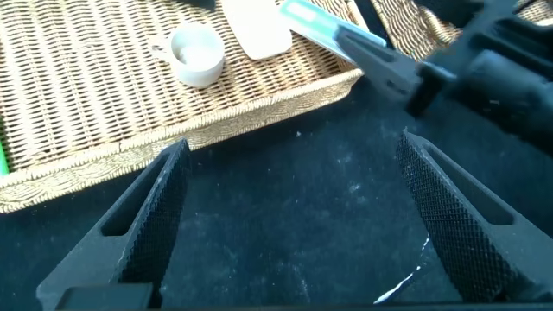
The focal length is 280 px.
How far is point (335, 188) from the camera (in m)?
0.315
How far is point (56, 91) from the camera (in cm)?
26.8
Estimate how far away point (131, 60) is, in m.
0.294
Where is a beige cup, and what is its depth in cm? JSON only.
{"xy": [191, 50], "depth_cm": 29.3}
